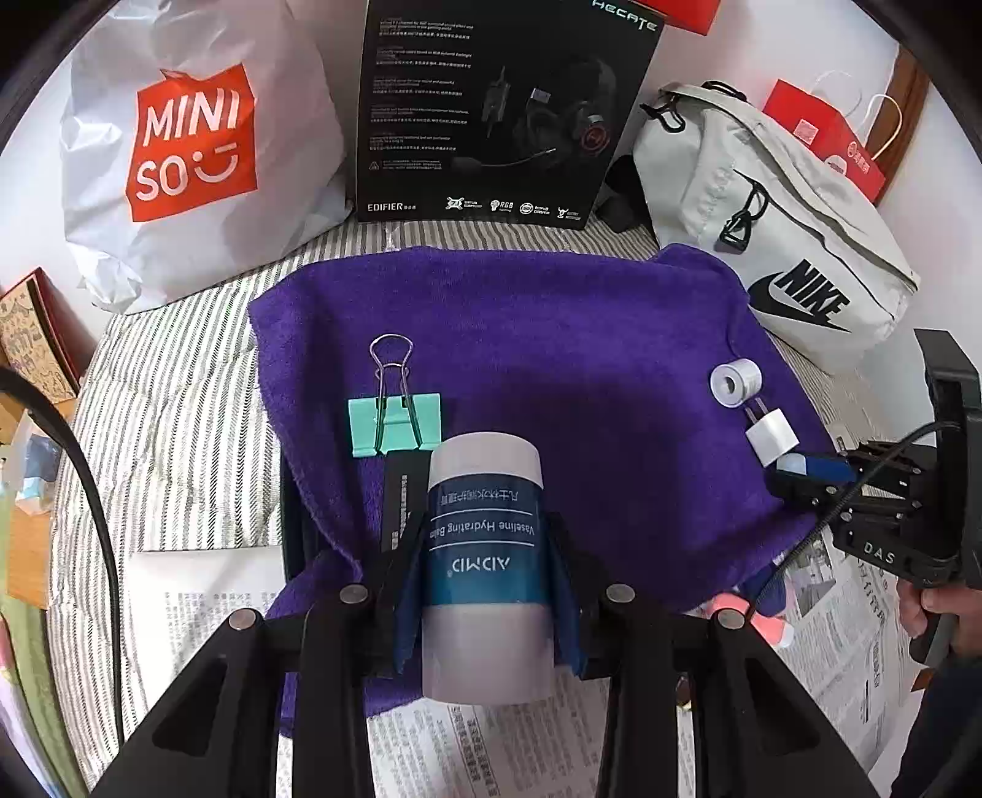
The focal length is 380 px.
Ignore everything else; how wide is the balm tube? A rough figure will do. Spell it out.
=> three centimetres
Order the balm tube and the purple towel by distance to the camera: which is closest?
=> the balm tube
